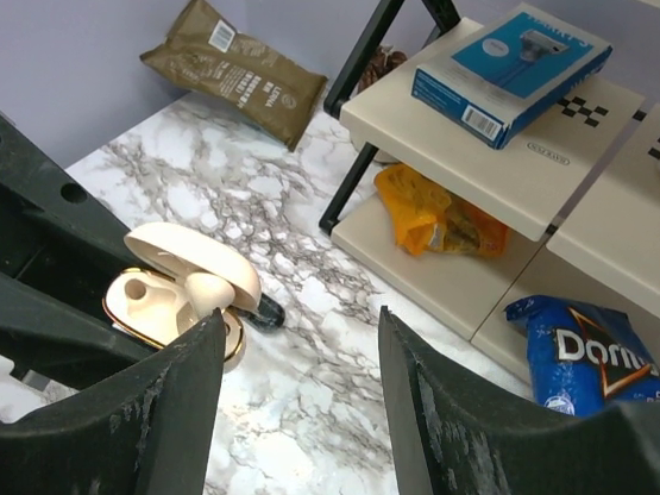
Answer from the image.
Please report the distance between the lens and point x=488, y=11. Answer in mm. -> roughly 610 mm
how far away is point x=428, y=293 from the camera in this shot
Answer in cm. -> roughly 59.4 cm
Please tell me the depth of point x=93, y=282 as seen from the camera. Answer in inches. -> roughly 8.2 in
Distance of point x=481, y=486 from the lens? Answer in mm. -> roughly 57 mm
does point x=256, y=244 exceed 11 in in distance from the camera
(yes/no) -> yes
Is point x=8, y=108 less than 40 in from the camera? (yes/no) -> yes
